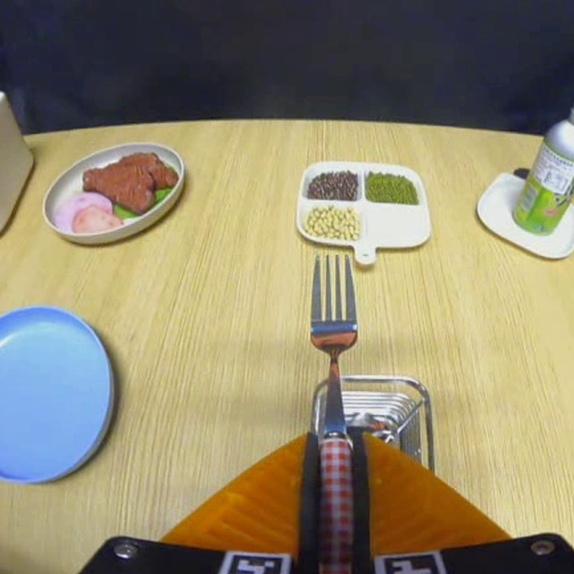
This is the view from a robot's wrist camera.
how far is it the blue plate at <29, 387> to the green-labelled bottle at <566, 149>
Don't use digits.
Sixty centimetres

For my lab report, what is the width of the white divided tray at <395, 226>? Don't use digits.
Sixteen centimetres

